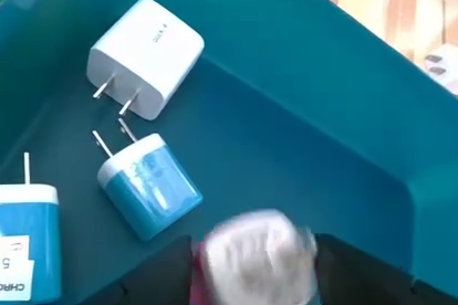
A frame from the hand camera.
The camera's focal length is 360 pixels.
distance gripper fingertips→the white power adapter at (145, 53)? Give it in inches. A rough figure will do.
Answer:
about 4 inches
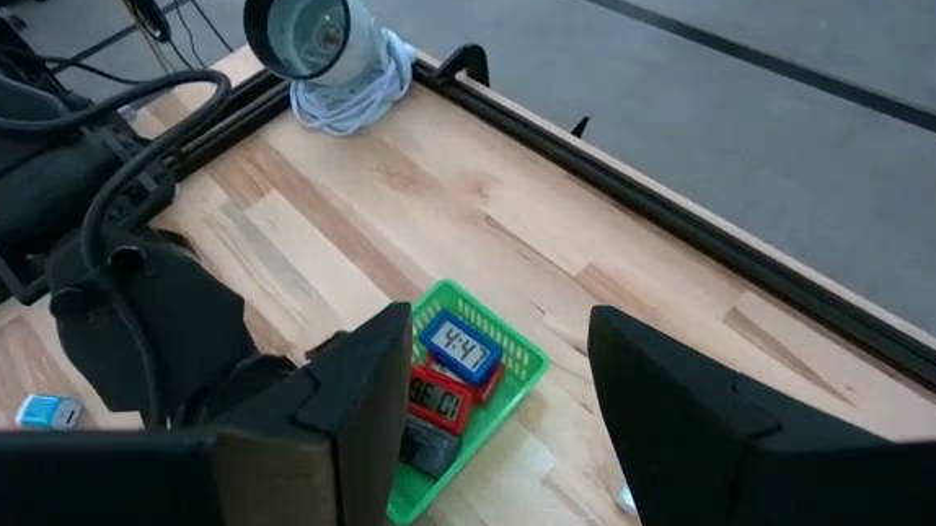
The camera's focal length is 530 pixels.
distance gripper fingertips→the green tray at (410, 484)? Give it in inches. A rough figure will do.
Answer:
about 13 inches
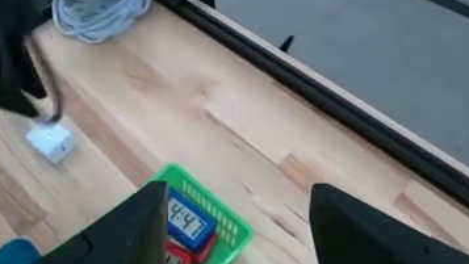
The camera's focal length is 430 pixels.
distance gripper fingertips→the small green tray at (233, 229)? Give it in inches. A rough figure will do.
Answer:
about 12 inches
